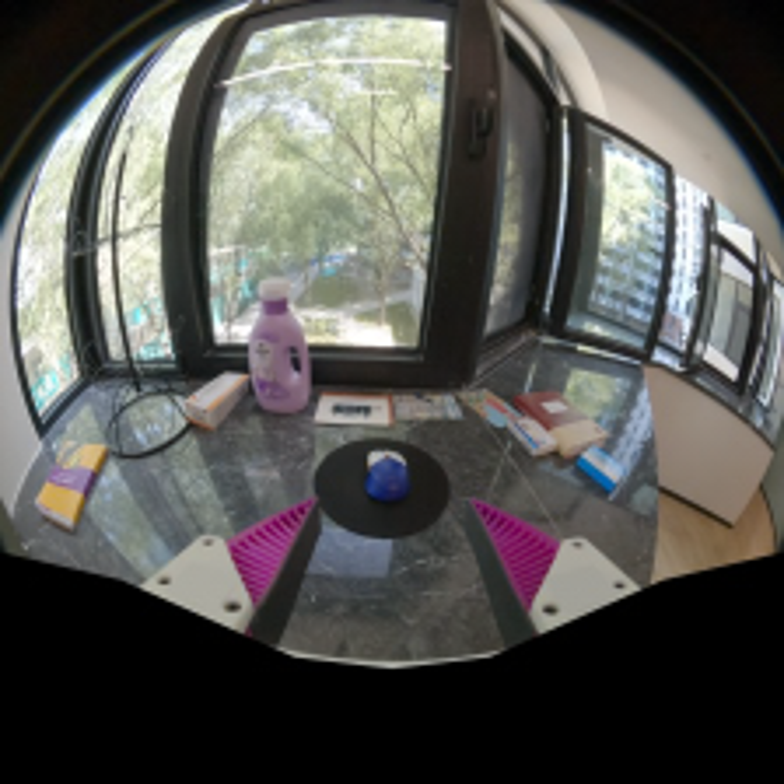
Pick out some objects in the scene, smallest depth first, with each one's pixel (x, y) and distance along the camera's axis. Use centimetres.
1. blue ball: [390, 481], 42.8 cm
2. black round mat: [337, 477], 48.0 cm
3. black cable: [138, 386], 48.7 cm
4. blue and white box: [593, 463], 49.9 cm
5. white and orange box: [215, 400], 54.3 cm
6. blue and white box: [530, 435], 57.9 cm
7. purple detergent bottle: [278, 386], 58.7 cm
8. white card: [334, 407], 65.0 cm

